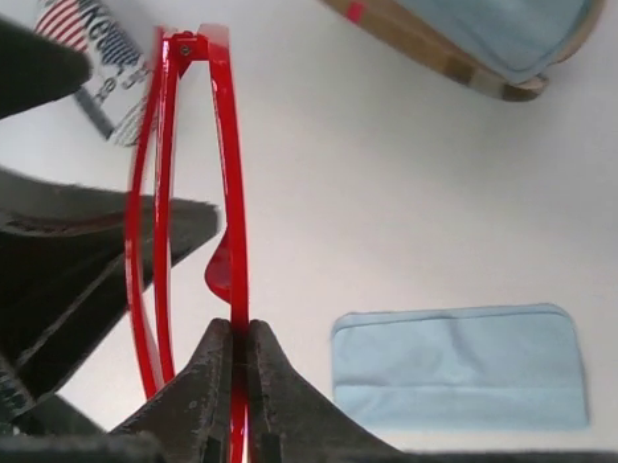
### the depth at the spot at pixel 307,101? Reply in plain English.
Along the camera's viewing axis, the spot at pixel 307,101 is 39.0 cm out.

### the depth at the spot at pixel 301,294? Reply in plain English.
Along the camera's viewing axis, the spot at pixel 301,294 is 36.6 cm out.

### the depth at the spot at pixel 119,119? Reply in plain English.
Along the camera's viewing axis, the spot at pixel 119,119 is 39.0 cm out.

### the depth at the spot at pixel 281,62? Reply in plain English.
Along the camera's viewing axis, the spot at pixel 281,62 is 40.1 cm out.

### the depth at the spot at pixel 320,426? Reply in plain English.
Along the camera's viewing axis, the spot at pixel 320,426 is 7.9 cm out.

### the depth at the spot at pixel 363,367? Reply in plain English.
Along the camera's viewing axis, the spot at pixel 363,367 is 34.5 cm out.

